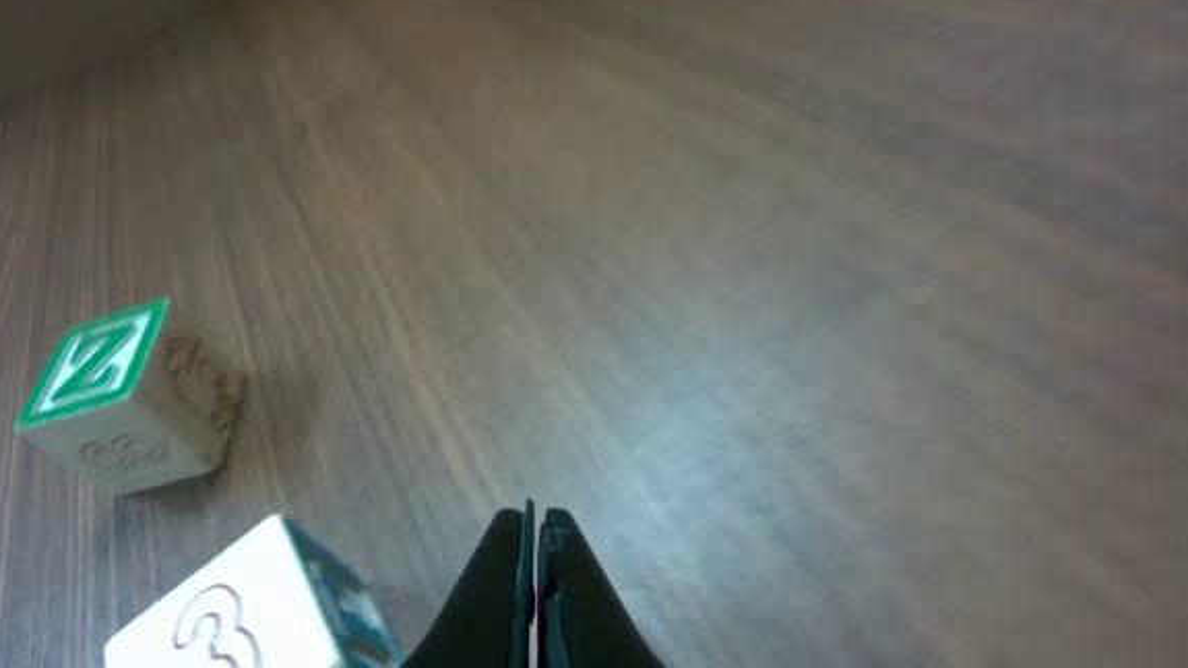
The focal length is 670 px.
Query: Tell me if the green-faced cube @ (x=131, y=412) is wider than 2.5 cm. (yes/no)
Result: yes
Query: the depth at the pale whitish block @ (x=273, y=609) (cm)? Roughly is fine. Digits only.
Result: 9
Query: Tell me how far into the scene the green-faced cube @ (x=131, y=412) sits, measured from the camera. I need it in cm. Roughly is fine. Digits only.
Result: 14
